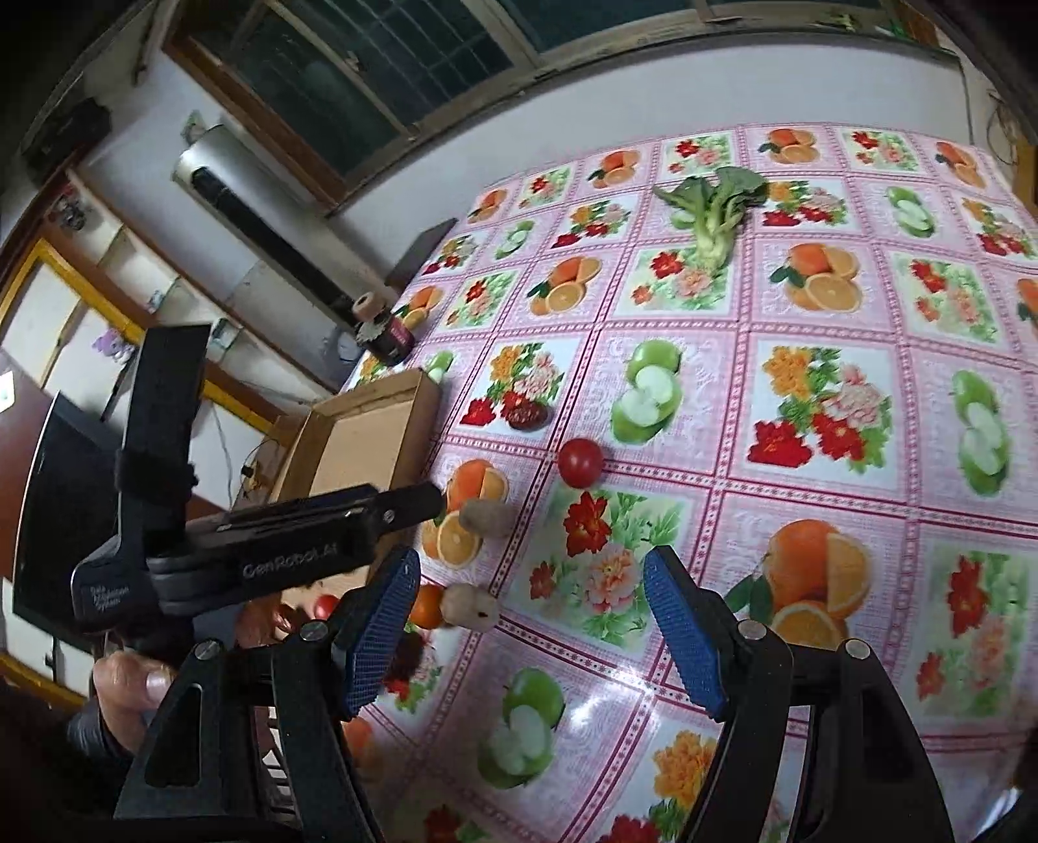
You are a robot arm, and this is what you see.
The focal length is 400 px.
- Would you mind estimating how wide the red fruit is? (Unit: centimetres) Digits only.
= 3.1
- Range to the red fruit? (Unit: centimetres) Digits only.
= 24.6
